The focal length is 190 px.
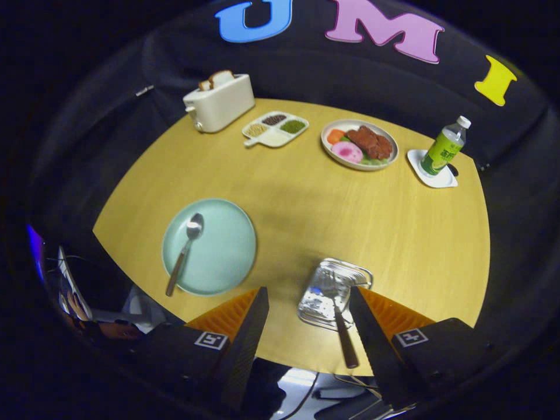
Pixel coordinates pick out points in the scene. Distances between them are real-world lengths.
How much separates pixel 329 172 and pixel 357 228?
16.0cm

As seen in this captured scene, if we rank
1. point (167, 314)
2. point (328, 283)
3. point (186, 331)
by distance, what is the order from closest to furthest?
point (186, 331), point (328, 283), point (167, 314)

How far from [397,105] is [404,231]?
1.668 ft

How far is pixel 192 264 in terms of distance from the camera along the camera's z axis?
1.113ft

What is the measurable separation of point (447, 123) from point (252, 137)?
0.664m

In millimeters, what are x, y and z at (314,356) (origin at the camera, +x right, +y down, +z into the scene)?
(44, 280, 223)

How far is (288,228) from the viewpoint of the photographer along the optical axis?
354 millimetres

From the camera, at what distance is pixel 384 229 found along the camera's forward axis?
0.323 metres

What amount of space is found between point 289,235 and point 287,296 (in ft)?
0.411

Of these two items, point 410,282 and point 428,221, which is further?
point 428,221

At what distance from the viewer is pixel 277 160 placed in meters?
0.453

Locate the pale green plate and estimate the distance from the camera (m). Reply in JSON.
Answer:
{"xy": [210, 246], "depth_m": 0.354}

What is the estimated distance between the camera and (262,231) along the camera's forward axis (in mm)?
359

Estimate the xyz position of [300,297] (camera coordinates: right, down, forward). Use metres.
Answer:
(0.030, 0.167, 0.285)

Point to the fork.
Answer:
[341, 332]

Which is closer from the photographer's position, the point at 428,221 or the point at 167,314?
the point at 428,221

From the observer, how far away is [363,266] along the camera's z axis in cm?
29.4

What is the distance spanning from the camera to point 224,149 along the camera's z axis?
0.508 m

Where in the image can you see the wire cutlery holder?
[334,291]

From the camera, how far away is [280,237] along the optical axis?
1.140 feet

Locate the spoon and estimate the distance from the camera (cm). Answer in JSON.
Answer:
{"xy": [185, 252], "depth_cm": 34.2}
